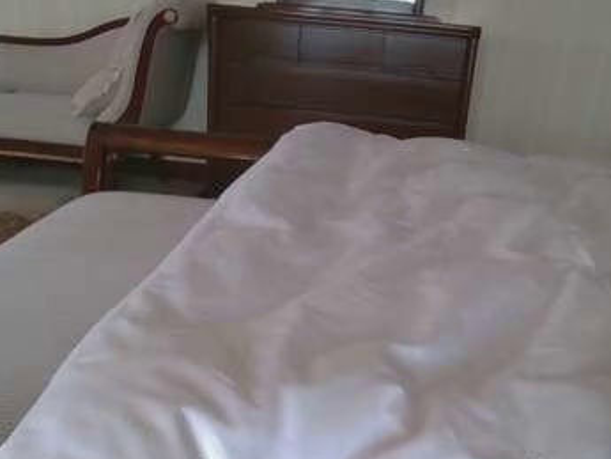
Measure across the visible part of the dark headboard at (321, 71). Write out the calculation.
Actual size ≈ 114.3 cm
Edge pixels: (209, 71), (473, 71)
Size in pixels = 473 − 209 = 264 px
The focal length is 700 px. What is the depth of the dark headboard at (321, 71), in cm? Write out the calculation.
Distance from the camera = focal length × actual size / size in pixels = 700 × 114.3 / 264 = 303.1 cm
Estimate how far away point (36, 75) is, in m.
3.409
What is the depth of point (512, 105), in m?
3.454
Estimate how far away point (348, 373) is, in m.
0.499
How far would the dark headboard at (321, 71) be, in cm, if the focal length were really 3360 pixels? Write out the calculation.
Distance from the camera = focal length × actual size / size in pixels = 3360 × 114.3 / 264 = 1454.7 cm
